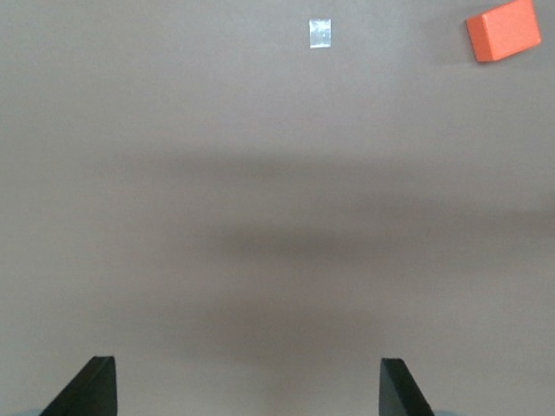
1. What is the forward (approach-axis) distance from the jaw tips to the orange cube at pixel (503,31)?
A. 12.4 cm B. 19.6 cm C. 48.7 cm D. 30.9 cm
D. 30.9 cm
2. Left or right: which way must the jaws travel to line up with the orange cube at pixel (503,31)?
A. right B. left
A. right
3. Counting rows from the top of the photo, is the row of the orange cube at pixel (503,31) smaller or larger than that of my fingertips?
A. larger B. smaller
B. smaller
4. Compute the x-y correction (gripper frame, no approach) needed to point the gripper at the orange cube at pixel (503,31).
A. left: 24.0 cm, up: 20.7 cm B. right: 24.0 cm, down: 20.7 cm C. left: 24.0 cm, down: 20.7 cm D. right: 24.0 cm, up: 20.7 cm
D. right: 24.0 cm, up: 20.7 cm
